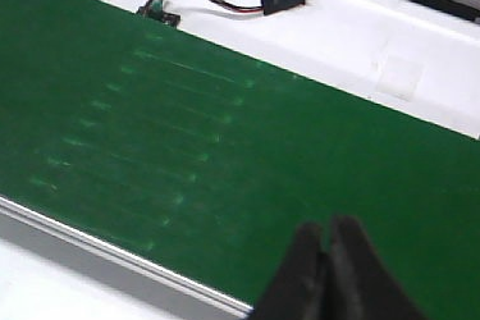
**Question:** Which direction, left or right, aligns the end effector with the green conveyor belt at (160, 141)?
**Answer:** left

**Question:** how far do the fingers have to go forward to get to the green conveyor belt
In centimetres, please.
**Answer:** 23.7

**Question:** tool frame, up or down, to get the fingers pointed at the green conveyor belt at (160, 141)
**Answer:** down

